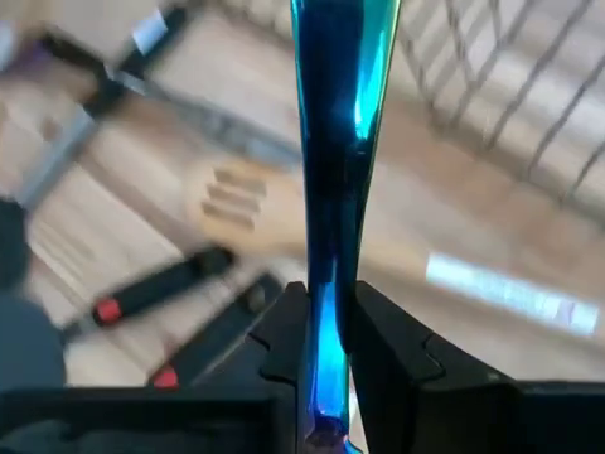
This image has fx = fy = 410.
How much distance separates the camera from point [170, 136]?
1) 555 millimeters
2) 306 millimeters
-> 2) 306 millimeters
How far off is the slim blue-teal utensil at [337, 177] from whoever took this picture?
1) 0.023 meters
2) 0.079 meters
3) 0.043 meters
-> 2) 0.079 meters
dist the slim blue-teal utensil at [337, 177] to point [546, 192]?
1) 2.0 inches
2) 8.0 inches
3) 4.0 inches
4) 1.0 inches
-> 2) 8.0 inches
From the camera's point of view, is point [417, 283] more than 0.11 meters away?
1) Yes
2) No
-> 1) Yes
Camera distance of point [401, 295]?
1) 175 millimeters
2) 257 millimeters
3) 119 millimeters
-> 2) 257 millimeters
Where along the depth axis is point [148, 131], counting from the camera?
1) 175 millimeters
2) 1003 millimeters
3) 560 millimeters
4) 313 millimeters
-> 4) 313 millimeters
